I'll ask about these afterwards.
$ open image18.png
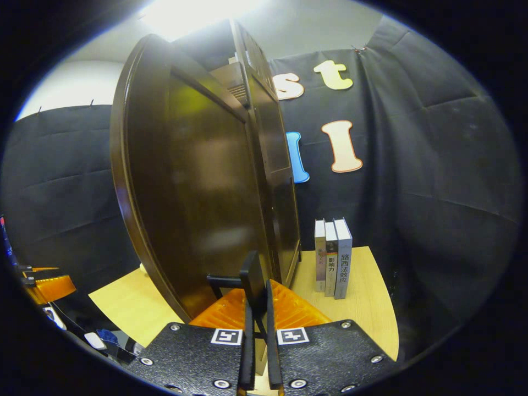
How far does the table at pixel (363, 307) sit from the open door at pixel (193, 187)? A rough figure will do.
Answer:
About 568 mm.
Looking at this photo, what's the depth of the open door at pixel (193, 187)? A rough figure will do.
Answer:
It's roughly 131 mm from the lens.
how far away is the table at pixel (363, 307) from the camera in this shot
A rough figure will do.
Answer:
I'd estimate 362 mm.
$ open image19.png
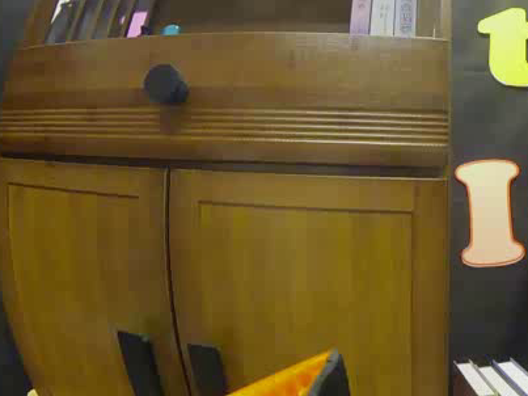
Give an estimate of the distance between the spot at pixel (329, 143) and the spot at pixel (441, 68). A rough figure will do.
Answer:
Around 139 mm, point to point.
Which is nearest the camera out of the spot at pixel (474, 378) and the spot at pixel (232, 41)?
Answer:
Pretty sure it's the spot at pixel (232, 41).
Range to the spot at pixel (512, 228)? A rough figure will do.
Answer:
955 mm, roughly.
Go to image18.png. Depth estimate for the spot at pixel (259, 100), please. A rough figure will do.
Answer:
Maybe 334 mm.
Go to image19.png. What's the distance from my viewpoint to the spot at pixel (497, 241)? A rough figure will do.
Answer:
Close to 974 mm.
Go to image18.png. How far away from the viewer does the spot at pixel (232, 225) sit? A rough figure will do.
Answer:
Around 189 mm.
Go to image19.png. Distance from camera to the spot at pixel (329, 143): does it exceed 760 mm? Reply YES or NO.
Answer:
NO.
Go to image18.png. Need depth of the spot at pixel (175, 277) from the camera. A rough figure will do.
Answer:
98 mm.
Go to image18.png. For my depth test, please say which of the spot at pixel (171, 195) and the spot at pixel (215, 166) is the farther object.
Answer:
The spot at pixel (215, 166), by depth.
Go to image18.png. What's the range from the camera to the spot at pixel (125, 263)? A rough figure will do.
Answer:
883 mm, roughly.
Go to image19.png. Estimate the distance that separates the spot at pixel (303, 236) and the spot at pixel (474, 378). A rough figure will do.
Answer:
Around 448 mm, point to point.
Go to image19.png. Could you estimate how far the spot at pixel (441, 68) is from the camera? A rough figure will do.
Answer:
363 mm.
